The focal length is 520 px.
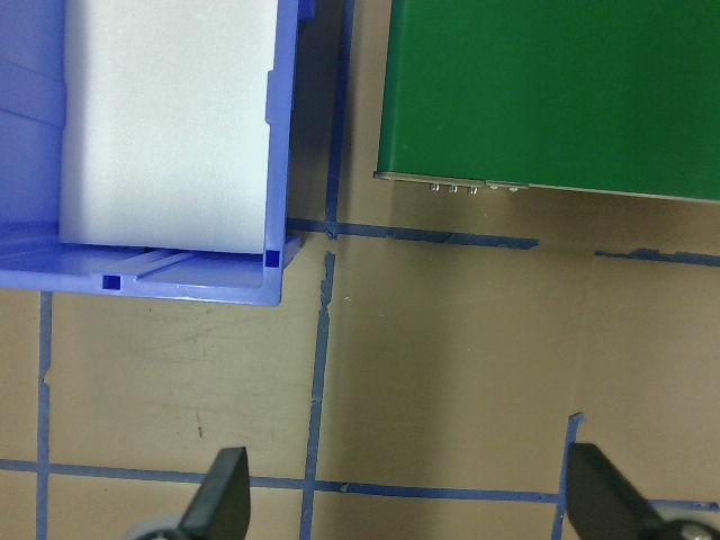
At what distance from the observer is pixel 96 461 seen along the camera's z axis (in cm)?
47.0

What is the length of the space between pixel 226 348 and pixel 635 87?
38.2cm

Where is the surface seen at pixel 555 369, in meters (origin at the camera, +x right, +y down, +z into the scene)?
(0.172, 0.089, 0.471)

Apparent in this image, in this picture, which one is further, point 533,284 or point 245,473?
point 533,284

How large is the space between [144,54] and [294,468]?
14.66 inches

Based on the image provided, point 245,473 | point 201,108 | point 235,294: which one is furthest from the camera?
point 201,108

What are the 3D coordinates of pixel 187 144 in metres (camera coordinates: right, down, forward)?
(-0.141, -0.100, 0.413)

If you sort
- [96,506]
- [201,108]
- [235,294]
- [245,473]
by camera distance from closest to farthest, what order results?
[245,473]
[235,294]
[201,108]
[96,506]

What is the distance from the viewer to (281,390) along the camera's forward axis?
0.466 metres

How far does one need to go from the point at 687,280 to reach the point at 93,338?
52.7 centimetres

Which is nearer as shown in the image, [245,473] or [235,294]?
[245,473]

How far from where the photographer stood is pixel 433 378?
46.9 cm

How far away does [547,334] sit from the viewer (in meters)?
0.466

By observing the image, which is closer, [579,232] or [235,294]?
[235,294]

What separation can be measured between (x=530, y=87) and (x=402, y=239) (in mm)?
157

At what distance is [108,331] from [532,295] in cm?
37.4

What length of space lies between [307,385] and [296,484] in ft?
0.312

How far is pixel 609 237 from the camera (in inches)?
17.93

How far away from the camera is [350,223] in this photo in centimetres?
44.7

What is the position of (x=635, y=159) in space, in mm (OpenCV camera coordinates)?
(194, -80, 374)

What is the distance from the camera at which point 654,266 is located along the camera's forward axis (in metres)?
0.460

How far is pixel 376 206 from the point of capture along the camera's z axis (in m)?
0.446

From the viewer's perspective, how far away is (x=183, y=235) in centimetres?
41.9
